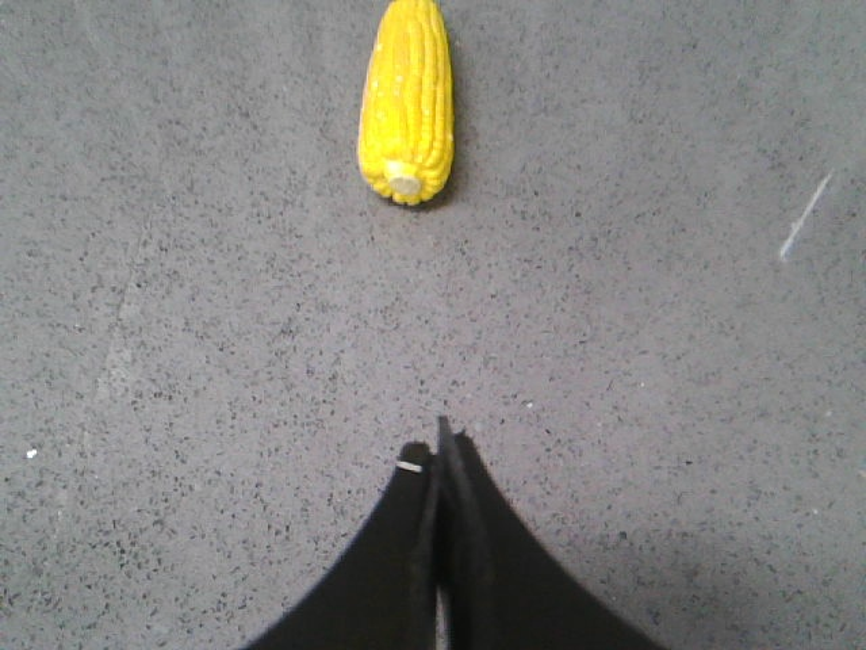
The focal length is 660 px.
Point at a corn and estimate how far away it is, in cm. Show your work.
Position in the image: (407, 107)
Edges: (363, 102), (452, 102)
Span in pixels = 452 - 363 = 89 px
Physical span ~ 4.9 cm
Distance = focal length * physical span / span in pixels = 660 * 4.9 / 89 = 36.3 cm
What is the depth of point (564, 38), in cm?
45.6
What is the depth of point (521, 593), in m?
0.070
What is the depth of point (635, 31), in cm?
46.0
